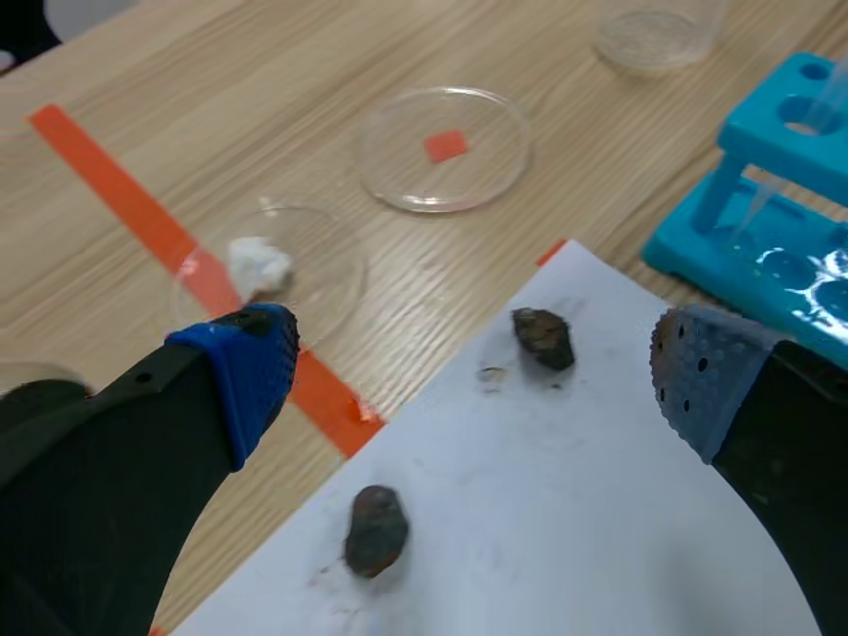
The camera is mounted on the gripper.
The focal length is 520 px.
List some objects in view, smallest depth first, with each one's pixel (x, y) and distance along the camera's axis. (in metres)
- dark brown rock: [379, 530], 0.163 m
- white paper sheet: [538, 504], 0.180 m
- dark brown rock: [543, 334], 0.191 m
- blue test tube rack: [787, 270], 0.201 m
- orange tape strip: [333, 407], 0.207 m
- clear petri dish: [15, 374], 0.230 m
- white cotton ball: [255, 265], 0.231 m
- clear petri dish: [325, 284], 0.239 m
- clear petri dish: [440, 149], 0.276 m
- clear plastic cup: [643, 35], 0.296 m

